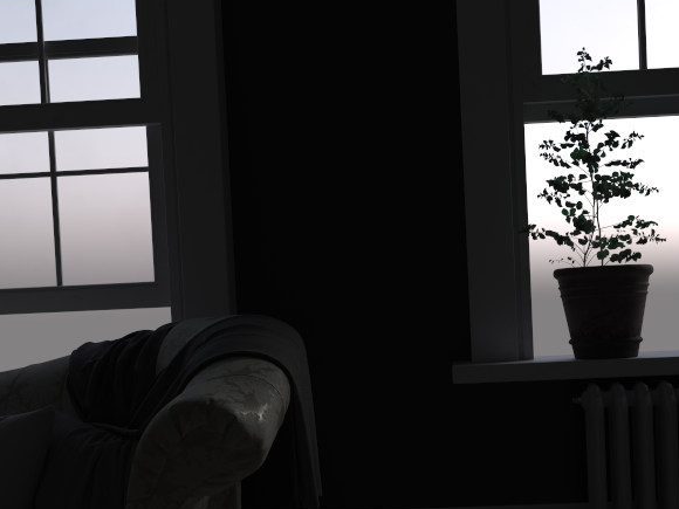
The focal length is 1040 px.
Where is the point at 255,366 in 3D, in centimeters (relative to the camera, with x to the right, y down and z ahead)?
(-22, 30, 277)

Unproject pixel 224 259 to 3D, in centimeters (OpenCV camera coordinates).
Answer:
(-45, 2, 408)

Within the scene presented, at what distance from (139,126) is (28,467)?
62.2 inches

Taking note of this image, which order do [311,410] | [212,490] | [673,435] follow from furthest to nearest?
[673,435], [311,410], [212,490]

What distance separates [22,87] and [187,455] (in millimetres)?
2280

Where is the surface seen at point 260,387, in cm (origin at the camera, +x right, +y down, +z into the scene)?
(-20, 34, 266)

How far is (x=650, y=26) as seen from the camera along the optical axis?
13.1 feet

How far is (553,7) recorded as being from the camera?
4.04m

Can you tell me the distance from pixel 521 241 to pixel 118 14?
1811 millimetres

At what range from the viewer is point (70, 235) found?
4.28 m

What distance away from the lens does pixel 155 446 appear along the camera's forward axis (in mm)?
2523

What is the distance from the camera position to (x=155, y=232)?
421cm

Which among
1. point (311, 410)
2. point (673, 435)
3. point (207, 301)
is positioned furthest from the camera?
point (207, 301)

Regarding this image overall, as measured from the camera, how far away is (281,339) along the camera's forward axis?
3.01m

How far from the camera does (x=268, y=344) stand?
2.92 metres

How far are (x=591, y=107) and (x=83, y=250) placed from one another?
6.78 ft

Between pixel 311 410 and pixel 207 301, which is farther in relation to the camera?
pixel 207 301

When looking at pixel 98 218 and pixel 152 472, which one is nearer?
pixel 152 472

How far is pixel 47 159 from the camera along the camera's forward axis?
4302mm

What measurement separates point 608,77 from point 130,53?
1.86 meters

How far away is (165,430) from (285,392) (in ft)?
1.22

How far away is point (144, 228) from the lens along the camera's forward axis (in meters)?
4.24

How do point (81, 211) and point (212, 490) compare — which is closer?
point (212, 490)
